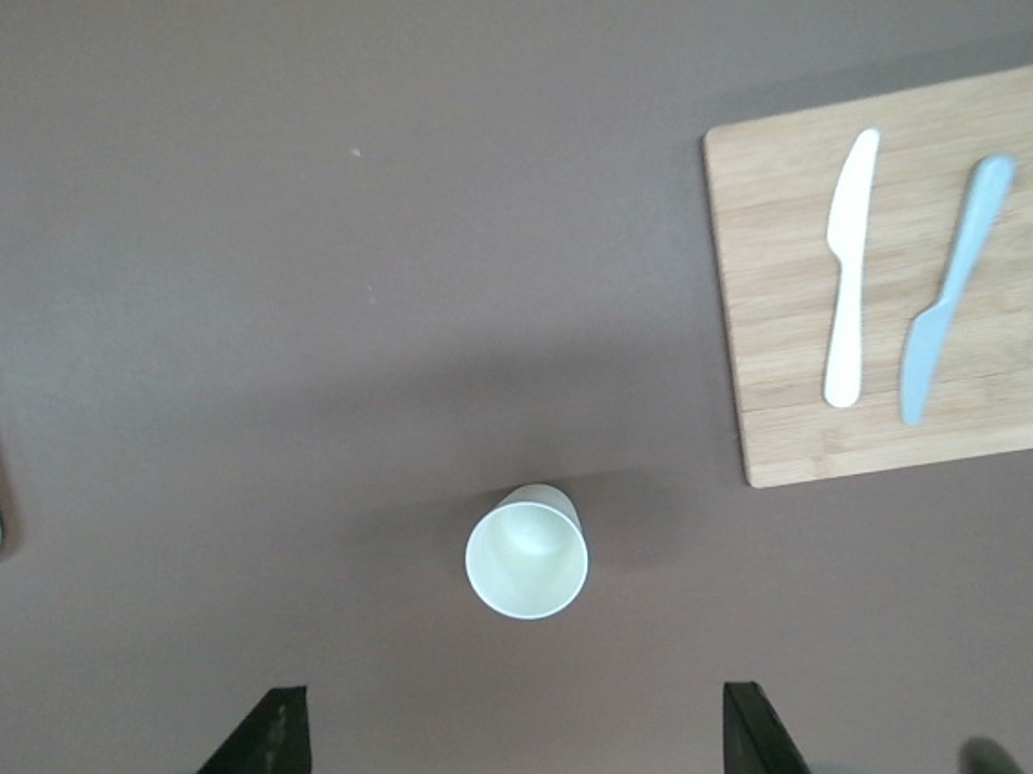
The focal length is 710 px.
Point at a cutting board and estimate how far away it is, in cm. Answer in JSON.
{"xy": [995, 398], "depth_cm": 46.8}
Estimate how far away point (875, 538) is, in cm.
50.0
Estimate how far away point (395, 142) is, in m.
0.465
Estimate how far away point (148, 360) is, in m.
0.507
